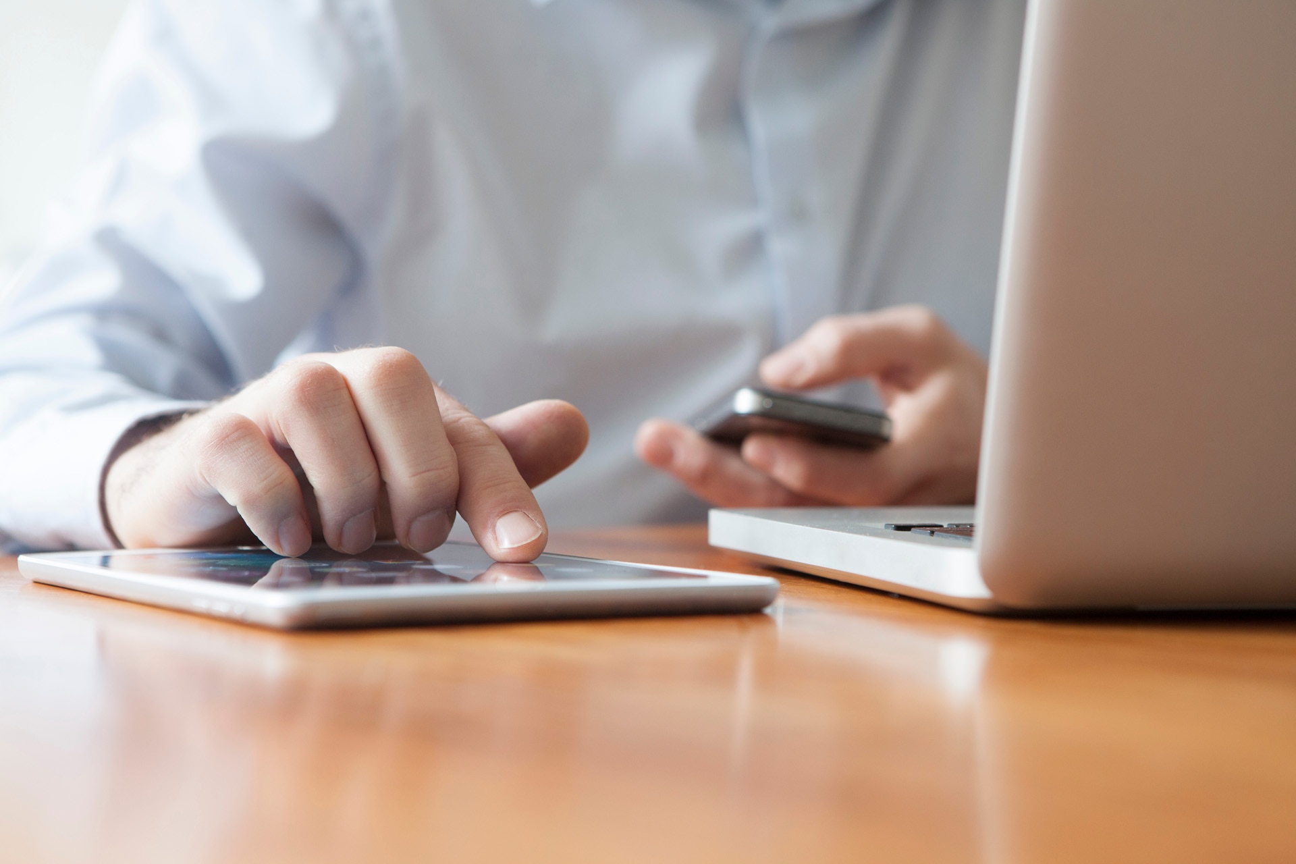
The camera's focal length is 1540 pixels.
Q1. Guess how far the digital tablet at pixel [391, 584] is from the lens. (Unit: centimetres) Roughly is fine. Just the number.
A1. 42

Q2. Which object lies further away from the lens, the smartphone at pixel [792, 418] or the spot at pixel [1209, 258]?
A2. smartphone at pixel [792, 418]

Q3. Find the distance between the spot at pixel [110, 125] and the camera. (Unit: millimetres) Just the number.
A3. 952

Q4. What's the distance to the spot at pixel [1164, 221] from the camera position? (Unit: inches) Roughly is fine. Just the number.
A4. 16

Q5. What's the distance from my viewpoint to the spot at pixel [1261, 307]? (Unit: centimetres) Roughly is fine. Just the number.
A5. 42

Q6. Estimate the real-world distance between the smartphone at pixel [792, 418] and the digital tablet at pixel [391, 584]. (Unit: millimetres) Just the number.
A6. 301

